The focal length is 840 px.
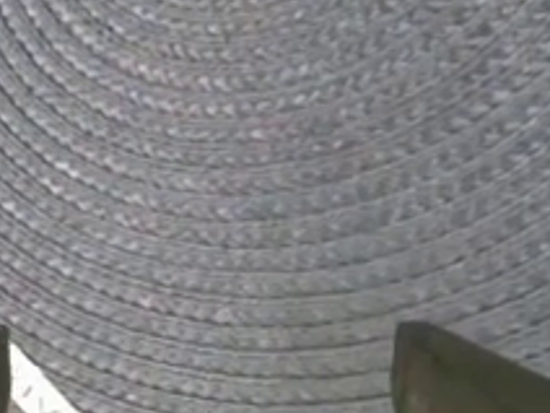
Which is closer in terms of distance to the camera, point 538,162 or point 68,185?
point 538,162

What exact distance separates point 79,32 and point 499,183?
93mm

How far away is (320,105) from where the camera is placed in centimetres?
17.0

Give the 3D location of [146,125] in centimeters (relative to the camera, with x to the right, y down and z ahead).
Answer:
(-2.8, -1.7, 17.9)

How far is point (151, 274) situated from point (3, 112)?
0.171ft

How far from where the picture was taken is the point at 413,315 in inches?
6.43

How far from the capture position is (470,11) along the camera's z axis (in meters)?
0.165

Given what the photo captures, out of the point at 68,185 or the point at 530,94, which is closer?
the point at 530,94

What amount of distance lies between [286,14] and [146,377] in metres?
0.080

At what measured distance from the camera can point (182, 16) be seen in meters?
0.178

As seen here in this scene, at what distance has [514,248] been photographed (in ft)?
0.525

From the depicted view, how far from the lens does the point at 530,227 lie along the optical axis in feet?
0.524

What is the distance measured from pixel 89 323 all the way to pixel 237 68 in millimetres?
63

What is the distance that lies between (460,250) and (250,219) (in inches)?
1.59

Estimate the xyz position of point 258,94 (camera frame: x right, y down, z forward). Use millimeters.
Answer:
(-4, -23, 173)

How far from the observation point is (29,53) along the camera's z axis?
0.187 meters

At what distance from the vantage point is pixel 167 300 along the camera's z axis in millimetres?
175

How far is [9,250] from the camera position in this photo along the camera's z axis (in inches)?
7.27

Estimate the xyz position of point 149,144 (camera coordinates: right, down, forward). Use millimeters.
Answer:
(-27, -13, 178)

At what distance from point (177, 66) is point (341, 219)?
0.155 ft
